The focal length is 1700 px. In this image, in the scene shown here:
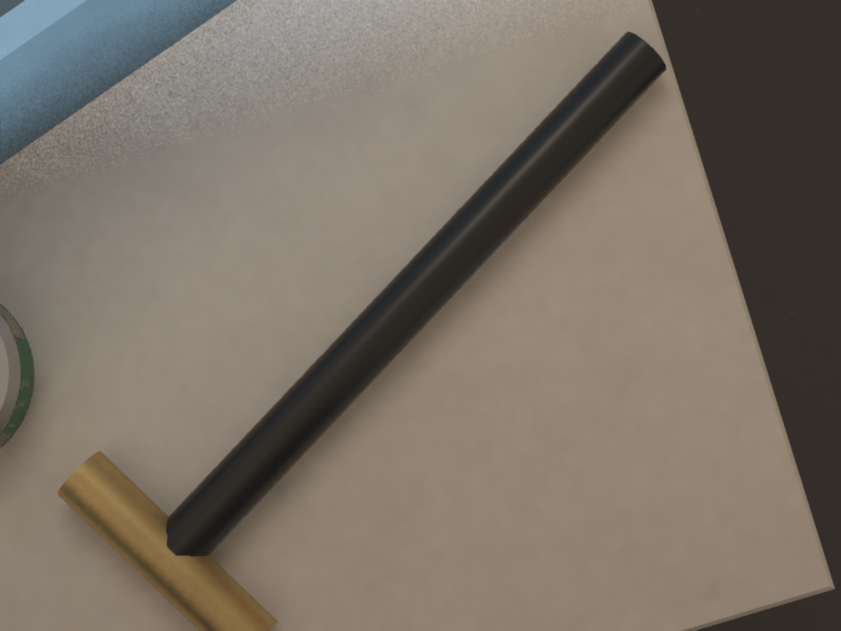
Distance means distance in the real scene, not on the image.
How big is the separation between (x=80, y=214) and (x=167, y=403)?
0.315 feet

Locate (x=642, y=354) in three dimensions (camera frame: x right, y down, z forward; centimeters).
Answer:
(10.1, 1.8, 77.2)

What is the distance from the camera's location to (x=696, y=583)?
764mm

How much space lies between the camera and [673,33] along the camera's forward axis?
55.72 inches

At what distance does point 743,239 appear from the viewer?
1.402 m

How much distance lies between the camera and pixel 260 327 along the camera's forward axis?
0.775 metres

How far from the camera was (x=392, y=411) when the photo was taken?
30.38 inches

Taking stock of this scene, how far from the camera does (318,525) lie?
0.768m

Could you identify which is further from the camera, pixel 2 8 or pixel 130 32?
pixel 2 8

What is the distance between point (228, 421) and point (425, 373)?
0.092 m

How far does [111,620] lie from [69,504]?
0.190ft

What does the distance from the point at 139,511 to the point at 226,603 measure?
0.182ft

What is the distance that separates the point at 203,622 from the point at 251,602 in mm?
23

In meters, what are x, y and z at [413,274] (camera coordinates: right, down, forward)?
(-0.003, -0.018, 0.752)

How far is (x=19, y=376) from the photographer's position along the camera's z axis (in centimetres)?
74.3

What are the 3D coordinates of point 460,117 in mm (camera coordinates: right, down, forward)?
(18, -91, 781)

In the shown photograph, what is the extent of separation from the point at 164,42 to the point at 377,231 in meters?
0.129

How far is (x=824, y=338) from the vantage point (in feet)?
4.577

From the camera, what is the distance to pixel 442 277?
751 mm

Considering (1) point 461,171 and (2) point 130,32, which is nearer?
(2) point 130,32
